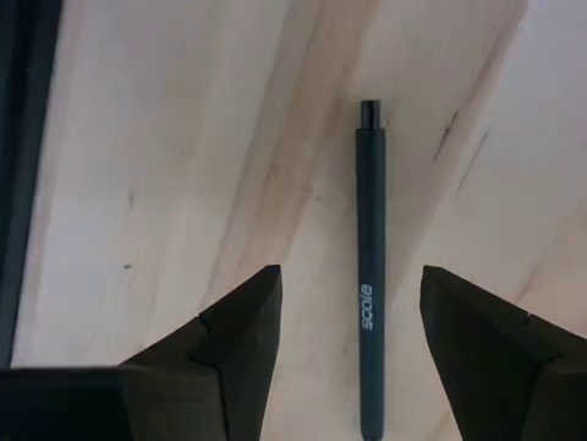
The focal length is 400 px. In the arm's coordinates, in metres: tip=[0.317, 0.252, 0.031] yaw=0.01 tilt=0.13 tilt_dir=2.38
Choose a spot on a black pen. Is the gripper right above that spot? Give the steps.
Black pen: pixel (371, 262)
Spot straight below the gripper: (360, 244)
Error right in the image ≈ 0.004 m
Error up in the image ≈ -0.006 m
Image right, in the arm's axes = (cos(yaw), sin(yaw)) = (cos(0.01), sin(0.01)) = (1.000, 0.010)
Image up, in the arm's axes = (-sin(yaw), cos(yaw)) = (-0.010, 1.000)
Move = error right × image right + error up × image up = 0.004 × (1.000, 0.010) + (-0.006) × (-0.010, 1.000) = (0.004, -0.006) m
New position = tip + move = (0.317, 0.252) + (0.004, -0.006) = (0.321, 0.246) m
Length of the move = √(0.004² + (-0.006)²) = 0.007 m
Lined up (within 0.02 m)? 0.007 < 0.02, so yes
